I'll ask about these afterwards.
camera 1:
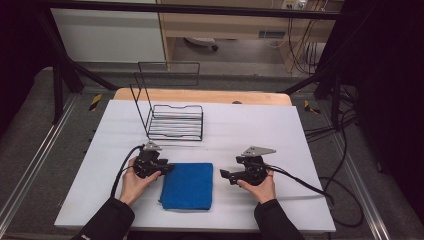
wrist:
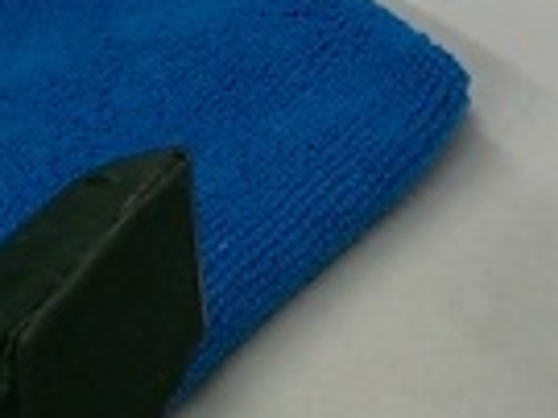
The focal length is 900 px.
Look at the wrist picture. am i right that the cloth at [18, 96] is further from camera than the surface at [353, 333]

Yes

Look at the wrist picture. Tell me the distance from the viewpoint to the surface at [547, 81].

About 16.8 cm

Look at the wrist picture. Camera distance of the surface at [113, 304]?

About 8.2 cm

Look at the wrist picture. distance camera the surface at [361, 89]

About 17.2 cm

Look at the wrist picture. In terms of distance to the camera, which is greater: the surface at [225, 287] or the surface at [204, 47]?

The surface at [204, 47]

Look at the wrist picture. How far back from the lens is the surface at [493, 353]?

About 14.4 cm

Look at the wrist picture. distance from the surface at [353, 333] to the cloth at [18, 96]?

About 9.7 cm

